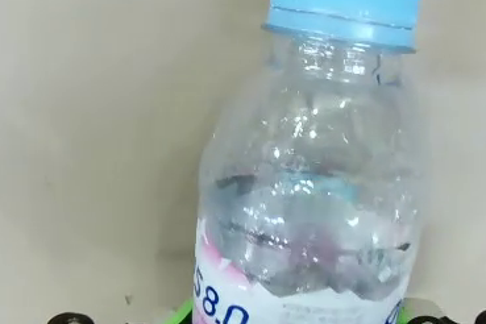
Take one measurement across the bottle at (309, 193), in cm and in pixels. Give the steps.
True size ≈ 4.9 cm
Opposite edges: (200, 188), (419, 199)
Size in pixels = √((419 - 200)² + (199 - 188)²) = 219 px
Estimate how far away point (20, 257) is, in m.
0.147
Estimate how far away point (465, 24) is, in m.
0.131
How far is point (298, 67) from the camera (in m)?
0.097
